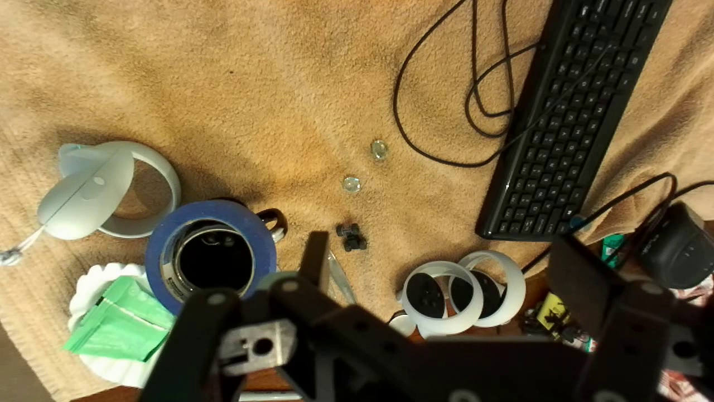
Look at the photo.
How much more remote from the camera is the point at [655, 243] than the point at [74, 261]?
A. 5.8 inches
B. 11.8 inches
C. 23.9 inches
A. 5.8 inches
Tell me how far into the scene the silver utensil handle at [341, 279] sits, measured from the camera.
A. 31.3 inches
B. 19.7 inches
B. 19.7 inches
Judging by depth only, is the point at [241, 146] nearer to the viewer than the point at [531, 315]?
A. Yes
B. No
A. Yes
